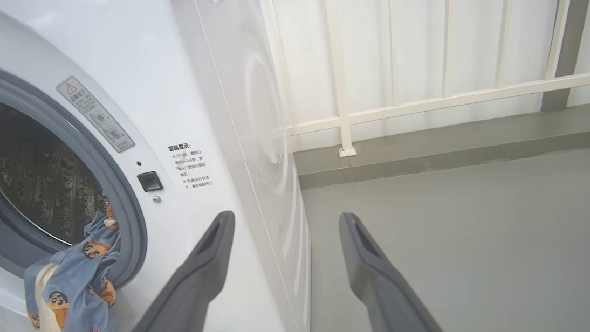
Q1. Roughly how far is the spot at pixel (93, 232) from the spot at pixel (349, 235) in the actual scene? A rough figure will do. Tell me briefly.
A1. Around 44 centimeters.

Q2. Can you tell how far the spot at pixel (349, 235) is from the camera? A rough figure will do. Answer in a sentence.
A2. The camera is 9 centimeters from the spot at pixel (349, 235).

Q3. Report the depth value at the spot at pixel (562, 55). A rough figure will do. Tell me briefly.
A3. Looks like 102 centimeters.

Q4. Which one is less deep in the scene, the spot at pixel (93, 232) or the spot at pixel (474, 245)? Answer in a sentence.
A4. The closer one is the spot at pixel (93, 232).

